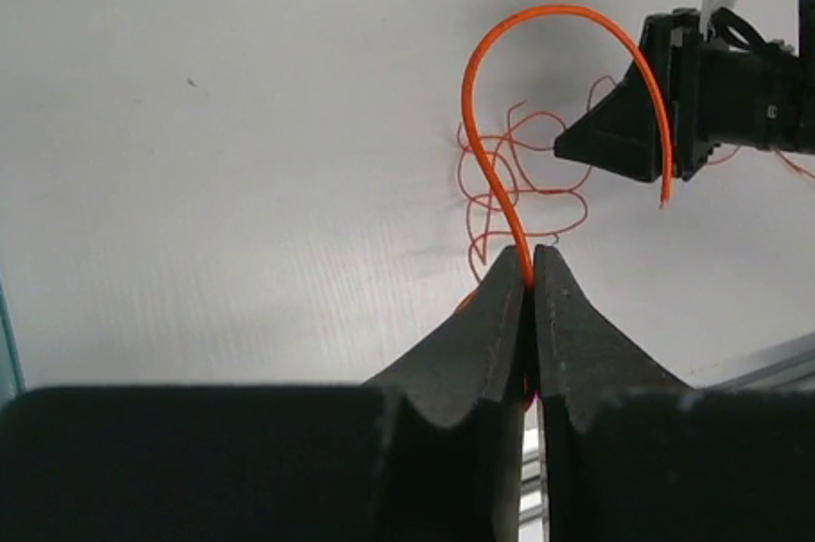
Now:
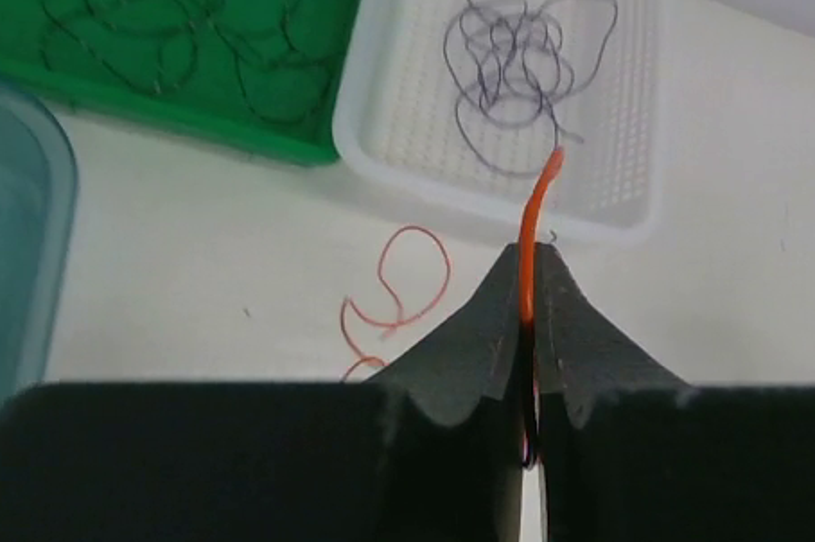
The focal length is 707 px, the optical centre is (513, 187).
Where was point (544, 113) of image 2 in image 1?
out of view
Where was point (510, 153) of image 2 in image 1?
out of view
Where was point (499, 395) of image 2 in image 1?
on the gripper
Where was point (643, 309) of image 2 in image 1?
out of view
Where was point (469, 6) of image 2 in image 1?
out of view
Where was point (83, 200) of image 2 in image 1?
out of view
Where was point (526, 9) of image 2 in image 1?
out of view
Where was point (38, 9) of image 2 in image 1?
out of view
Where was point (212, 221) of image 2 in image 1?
out of view
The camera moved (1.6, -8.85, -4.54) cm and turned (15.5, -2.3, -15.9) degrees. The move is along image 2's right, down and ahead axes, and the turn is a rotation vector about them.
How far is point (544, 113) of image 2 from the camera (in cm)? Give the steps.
In image 1: out of view, so can't triangulate
Depth by eye ≈ 67.2 cm
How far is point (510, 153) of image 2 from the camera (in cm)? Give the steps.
In image 1: out of view, so can't triangulate
Depth by eye ≈ 64.4 cm
